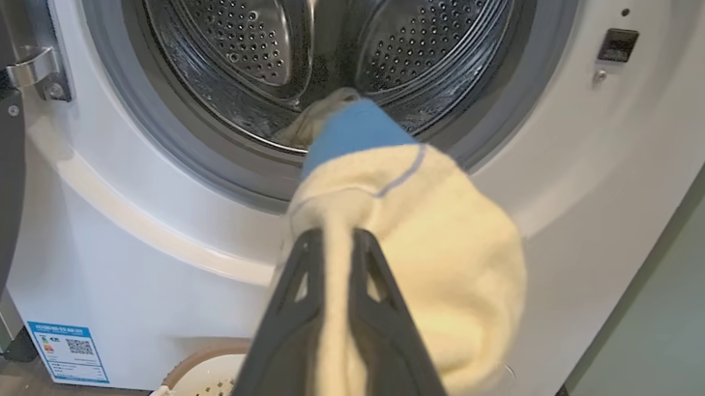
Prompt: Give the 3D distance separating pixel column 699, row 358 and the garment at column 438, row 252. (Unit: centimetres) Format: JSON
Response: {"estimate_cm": 57.6}

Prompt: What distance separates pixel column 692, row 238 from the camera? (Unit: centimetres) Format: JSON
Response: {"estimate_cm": 40.6}

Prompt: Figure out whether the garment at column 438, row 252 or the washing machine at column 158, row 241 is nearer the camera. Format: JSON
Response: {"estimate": "garment"}

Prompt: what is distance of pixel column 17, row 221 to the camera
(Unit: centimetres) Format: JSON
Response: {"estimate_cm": 32.4}

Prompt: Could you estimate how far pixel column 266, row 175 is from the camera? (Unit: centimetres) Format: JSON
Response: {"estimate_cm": 40.1}

